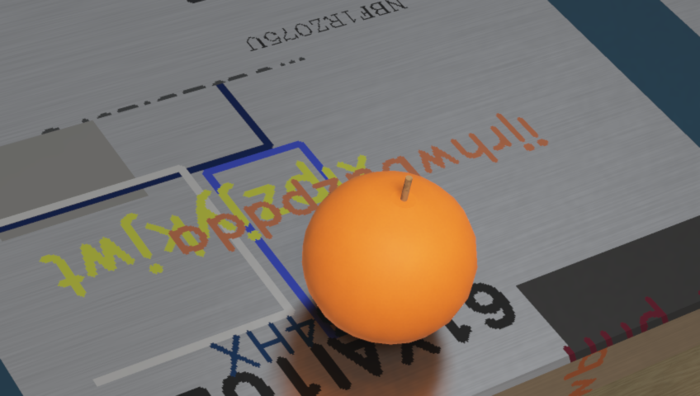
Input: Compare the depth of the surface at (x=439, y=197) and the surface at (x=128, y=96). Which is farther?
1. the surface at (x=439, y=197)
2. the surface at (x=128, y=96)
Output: 2.
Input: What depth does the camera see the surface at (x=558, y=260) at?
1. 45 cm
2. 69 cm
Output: 2.
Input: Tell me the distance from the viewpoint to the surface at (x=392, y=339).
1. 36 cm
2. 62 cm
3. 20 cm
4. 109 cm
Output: 2.
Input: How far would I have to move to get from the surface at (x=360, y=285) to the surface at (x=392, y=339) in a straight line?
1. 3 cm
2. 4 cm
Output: 1.
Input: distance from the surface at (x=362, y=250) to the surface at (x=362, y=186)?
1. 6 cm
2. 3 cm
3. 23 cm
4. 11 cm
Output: 2.
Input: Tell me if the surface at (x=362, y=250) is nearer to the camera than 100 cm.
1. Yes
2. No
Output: 1.
